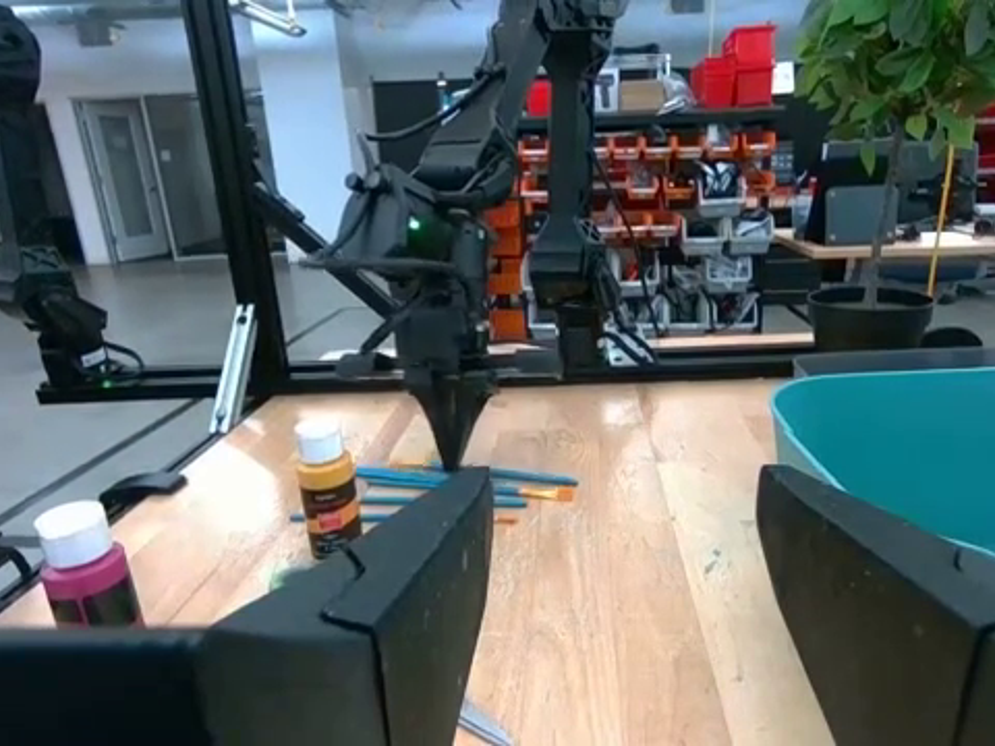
> How far left or right should I steer the arm to line up with the white cap located at x=73, y=531? I need it in m.
0.198 to the left
> How far away along the pointing direction is the white cap located at x=73, y=531 from the gripper fingertips? I need it in m. Digits only.
0.124
> I'm the arm. In my wrist camera, how far is the white cap located at x=73, y=531 above or below where I'm pointing? I need it in m.
0.090 down
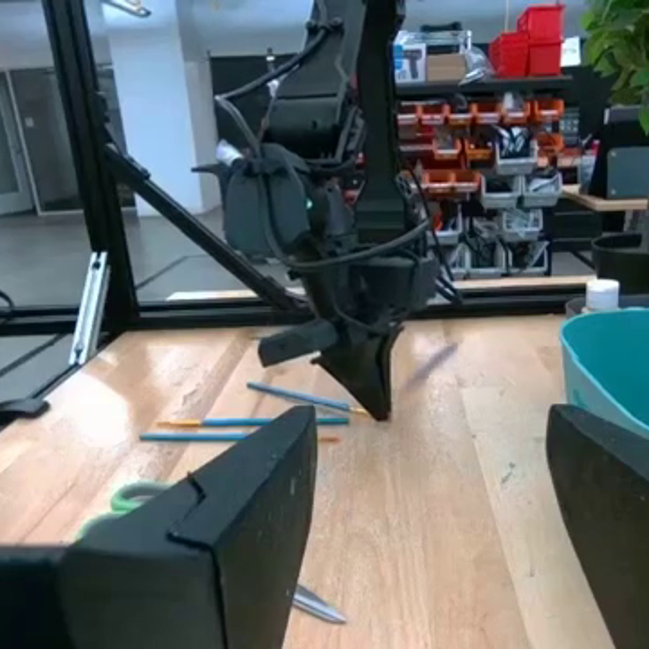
> How far left or right should I steer the arm to line up with the white cap located at x=606, y=294? I need it in m.
0.173 to the right
> How far away along the pointing direction is the white cap located at x=606, y=294 from the gripper fingertips? I need it in m. Digits only.
0.346
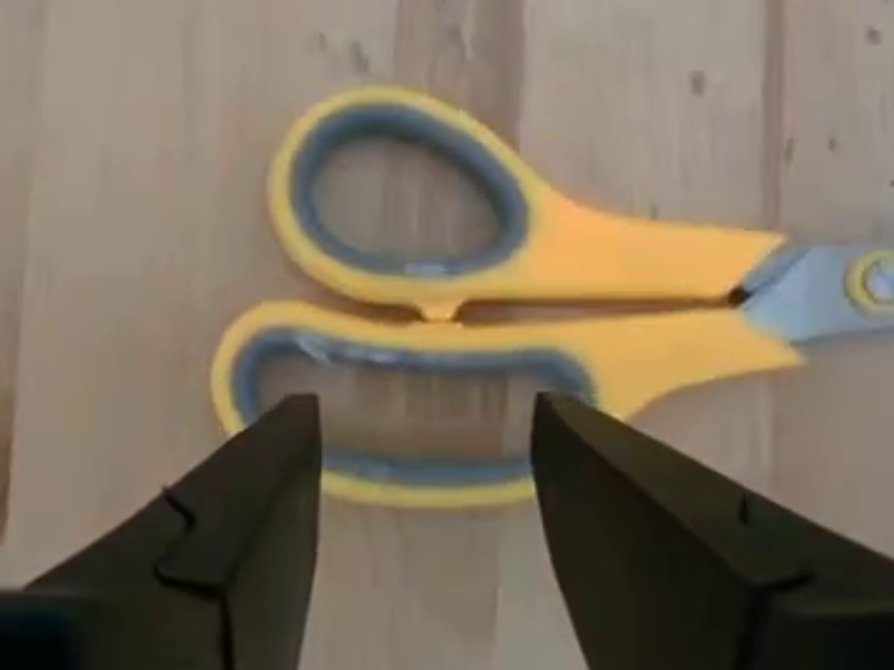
> How far left or right should I steer the arm to line up with the yellow scissors? I need it in m.
0.061 to the right
> How far away along the pointing direction is the yellow scissors from the gripper fingertips? I need it in m. Digits only.
0.032
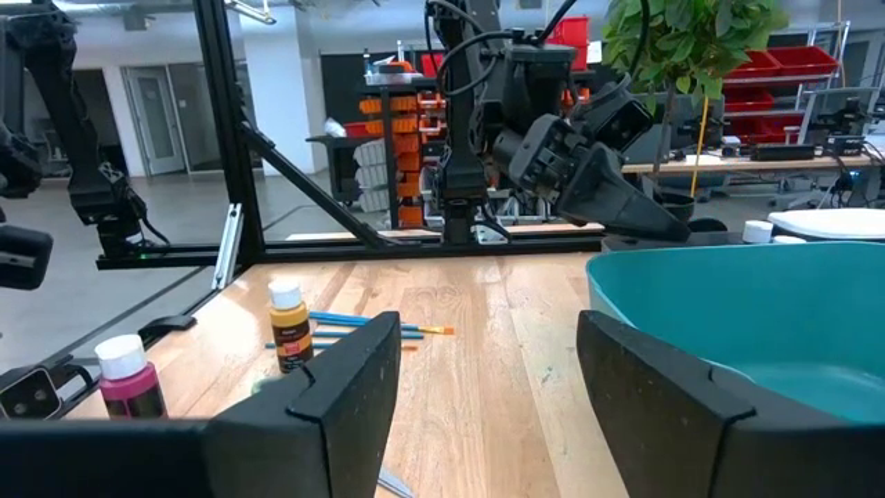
> How far left or right should I steer the arm to line up with the white cap located at x=120, y=354? I need it in m.
0.198 to the left
> How far away along the pointing direction is the white cap located at x=120, y=354 from the gripper fingertips? I need it in m. Digits only.
0.124
